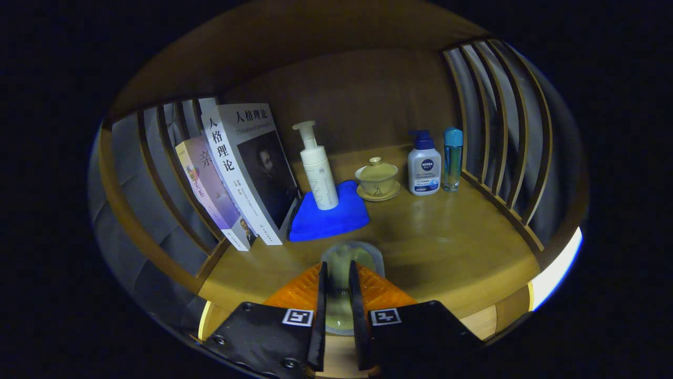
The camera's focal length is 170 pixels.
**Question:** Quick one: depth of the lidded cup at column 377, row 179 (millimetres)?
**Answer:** Roughly 284 millimetres

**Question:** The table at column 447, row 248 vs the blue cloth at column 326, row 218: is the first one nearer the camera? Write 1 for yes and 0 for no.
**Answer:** 1

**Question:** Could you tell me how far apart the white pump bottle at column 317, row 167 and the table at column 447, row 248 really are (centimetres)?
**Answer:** Roughly 23.9 centimetres

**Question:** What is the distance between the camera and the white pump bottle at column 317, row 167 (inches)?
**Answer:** Roughly 10.7 inches

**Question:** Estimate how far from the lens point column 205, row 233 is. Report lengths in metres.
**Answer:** Roughly 0.238 metres

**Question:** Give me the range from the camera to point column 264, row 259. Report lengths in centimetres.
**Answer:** Roughly 24.3 centimetres

